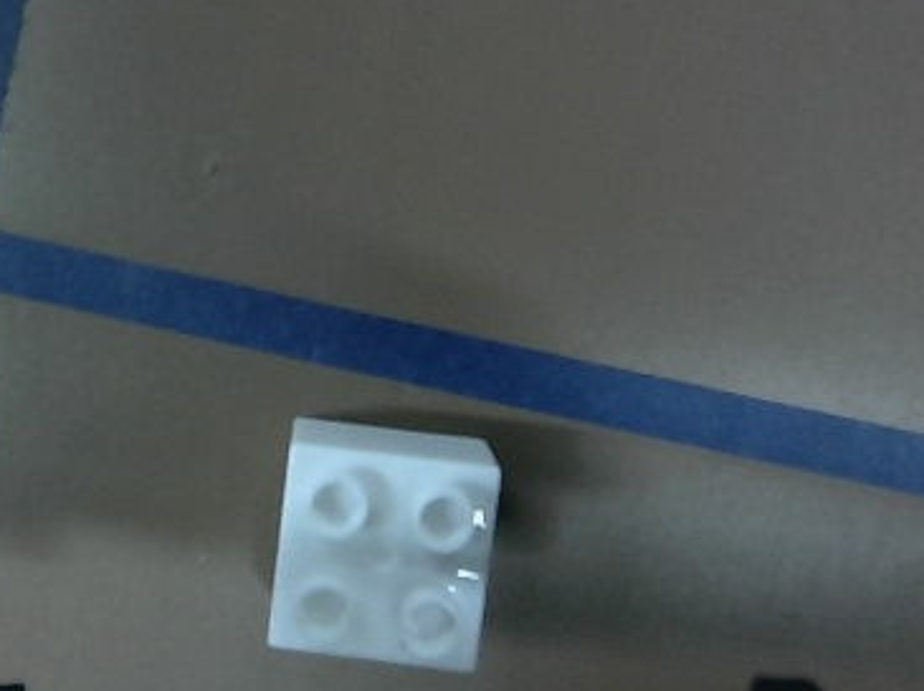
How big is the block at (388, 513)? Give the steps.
Physical size ≈ 3.4 cm
Edges: (371, 658), (398, 432)
Size in pixels = √((398 − 371)² + (658 − 432)²) = 228 px
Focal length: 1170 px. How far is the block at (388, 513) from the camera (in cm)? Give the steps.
Depth = focal length × physical size / size in pixels = 1170 × 3.4 / 228 = 17.4 cm
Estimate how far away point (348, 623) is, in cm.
17.6
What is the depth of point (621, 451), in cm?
19.3
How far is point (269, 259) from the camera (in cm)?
19.3
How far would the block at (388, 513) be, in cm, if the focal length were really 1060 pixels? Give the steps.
Depth = focal length × physical size / size in pixels = 1060 × 3.4 / 228 = 15.8 cm
